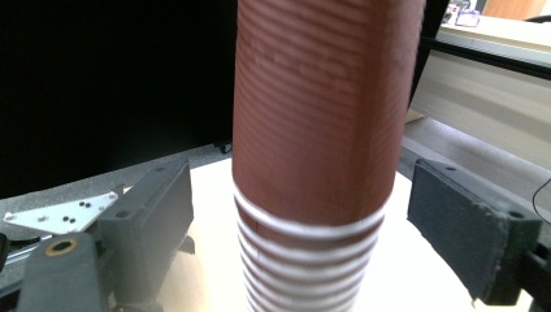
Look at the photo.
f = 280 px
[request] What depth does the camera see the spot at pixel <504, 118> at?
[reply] That's 133.7cm.
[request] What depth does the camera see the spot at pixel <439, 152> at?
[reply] That's 182.2cm.
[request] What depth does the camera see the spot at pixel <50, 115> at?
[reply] That's 110.3cm.
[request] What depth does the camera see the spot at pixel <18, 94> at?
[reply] That's 102.2cm.
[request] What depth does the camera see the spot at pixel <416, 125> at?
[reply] That's 212.3cm.
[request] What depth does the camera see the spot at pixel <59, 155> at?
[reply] That's 121.0cm.
